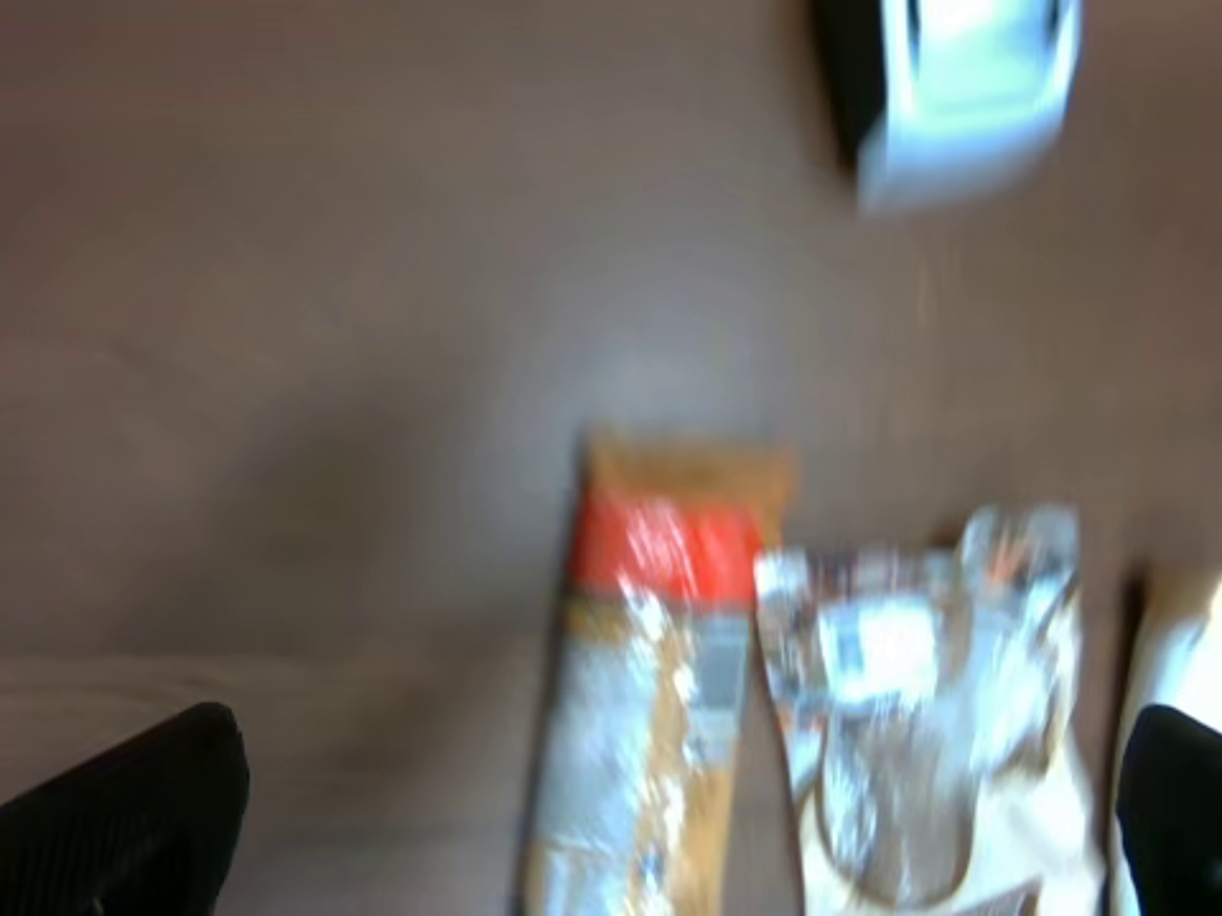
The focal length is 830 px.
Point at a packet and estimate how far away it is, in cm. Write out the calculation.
Position in the image: (917, 639)
Edge pixels: (782, 731), (1071, 709)
Apparent span = √((1071 − 782)² + (731 − 709)²) = 290 px
Physical span ≈ 13.8 cm
Depth = focal length × physical span ÷ apparent span = 830 × 13.8 ÷ 290 = 39.5 cm
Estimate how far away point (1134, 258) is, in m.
0.420
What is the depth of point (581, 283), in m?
0.363
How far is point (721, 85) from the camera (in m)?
0.377
